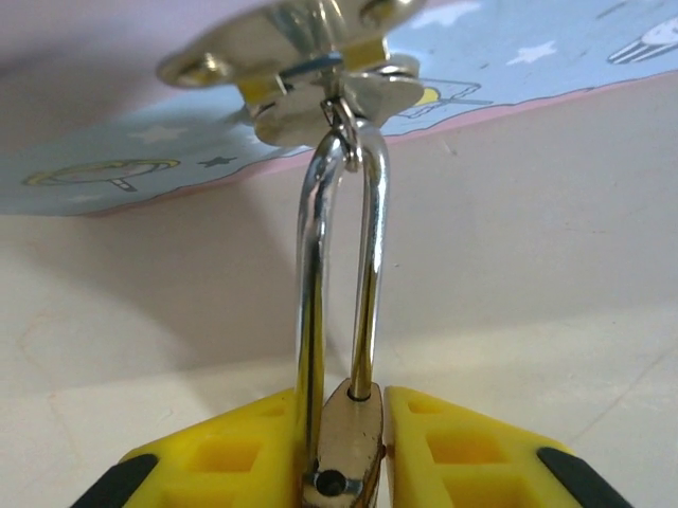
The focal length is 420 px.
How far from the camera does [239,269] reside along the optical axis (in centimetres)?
10.5

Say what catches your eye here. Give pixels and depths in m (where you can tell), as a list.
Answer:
- padlock [350, 445]: 0.076 m
- tin [509, 53]

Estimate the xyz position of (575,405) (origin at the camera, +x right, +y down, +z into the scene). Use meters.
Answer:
(0.053, 0.035, 0.093)

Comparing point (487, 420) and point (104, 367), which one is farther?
point (104, 367)

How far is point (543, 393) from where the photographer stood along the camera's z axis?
94mm

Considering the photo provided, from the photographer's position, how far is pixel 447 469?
5.9 centimetres

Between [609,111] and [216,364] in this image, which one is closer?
[609,111]

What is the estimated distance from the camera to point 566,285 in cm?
9.1

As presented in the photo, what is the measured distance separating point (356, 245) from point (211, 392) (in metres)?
0.055

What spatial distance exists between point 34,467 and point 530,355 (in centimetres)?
14.1

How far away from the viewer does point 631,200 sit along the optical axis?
8.8 centimetres

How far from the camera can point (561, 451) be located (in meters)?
0.064

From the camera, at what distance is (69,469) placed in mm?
118

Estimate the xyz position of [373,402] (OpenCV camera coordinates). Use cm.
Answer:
(0.7, 3.2, 8.8)

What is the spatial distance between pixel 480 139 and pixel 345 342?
0.056m

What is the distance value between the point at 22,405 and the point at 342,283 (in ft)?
0.334

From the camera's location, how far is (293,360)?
10.4 centimetres

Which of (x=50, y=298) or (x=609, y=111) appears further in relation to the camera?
(x=50, y=298)
